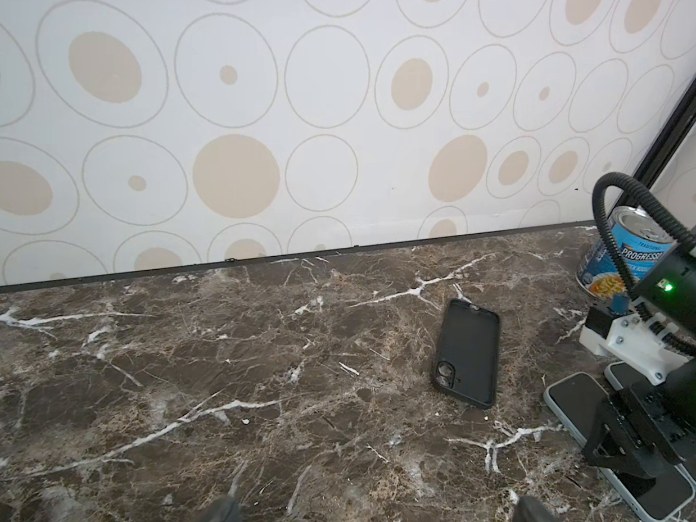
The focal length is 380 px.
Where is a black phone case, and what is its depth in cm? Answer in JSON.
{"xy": [467, 350], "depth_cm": 46.5}
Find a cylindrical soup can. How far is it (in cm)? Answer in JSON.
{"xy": [643, 242], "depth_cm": 50.8}
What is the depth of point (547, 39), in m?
0.508
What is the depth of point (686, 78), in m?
0.639
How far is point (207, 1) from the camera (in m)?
0.359
